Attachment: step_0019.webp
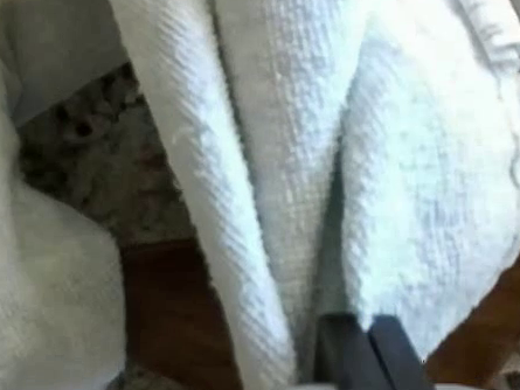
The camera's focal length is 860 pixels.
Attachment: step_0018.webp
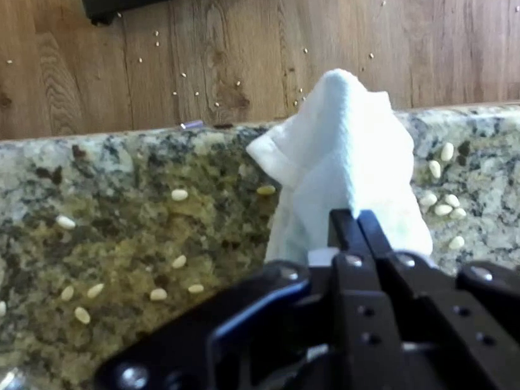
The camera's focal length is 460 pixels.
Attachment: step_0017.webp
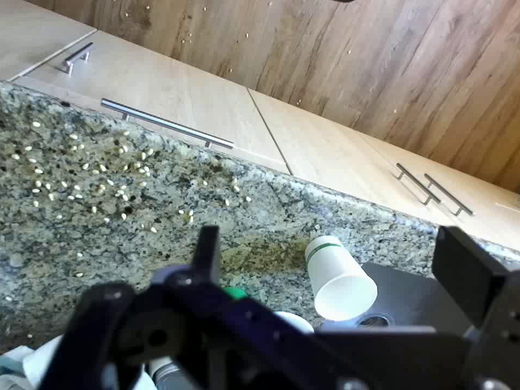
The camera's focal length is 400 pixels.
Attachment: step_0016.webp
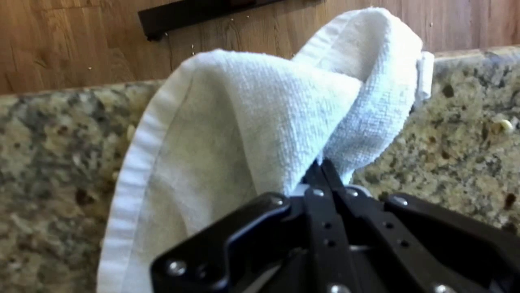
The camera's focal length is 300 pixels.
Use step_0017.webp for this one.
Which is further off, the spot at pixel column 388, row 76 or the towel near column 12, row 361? spot at pixel column 388, row 76
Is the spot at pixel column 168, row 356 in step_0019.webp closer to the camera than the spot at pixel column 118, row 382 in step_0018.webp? No
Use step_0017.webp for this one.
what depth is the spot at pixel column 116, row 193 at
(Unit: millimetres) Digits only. 546
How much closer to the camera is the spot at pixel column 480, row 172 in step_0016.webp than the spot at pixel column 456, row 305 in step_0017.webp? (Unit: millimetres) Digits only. 605
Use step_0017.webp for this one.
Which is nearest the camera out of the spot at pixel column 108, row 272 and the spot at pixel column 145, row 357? spot at pixel column 145, row 357
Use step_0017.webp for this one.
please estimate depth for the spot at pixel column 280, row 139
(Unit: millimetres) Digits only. 883
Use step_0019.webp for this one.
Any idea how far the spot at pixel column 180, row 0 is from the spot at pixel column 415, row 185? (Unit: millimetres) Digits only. 54
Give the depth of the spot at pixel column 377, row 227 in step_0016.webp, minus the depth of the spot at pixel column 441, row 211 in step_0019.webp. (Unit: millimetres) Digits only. -68
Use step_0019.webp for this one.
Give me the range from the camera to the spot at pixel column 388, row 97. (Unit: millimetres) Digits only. 159
